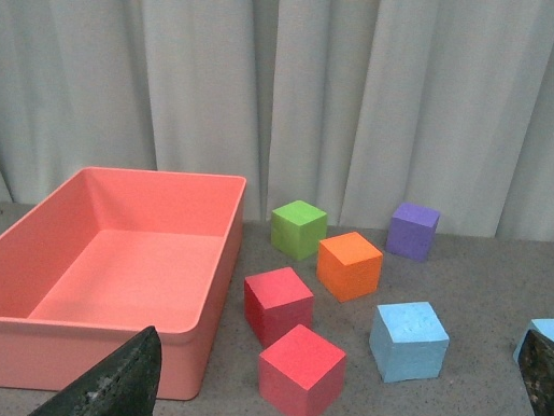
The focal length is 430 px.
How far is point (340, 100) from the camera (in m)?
0.631
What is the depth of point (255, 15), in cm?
57.8
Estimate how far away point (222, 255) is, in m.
0.467
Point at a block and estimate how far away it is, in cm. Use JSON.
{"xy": [301, 371], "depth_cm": 38.4}
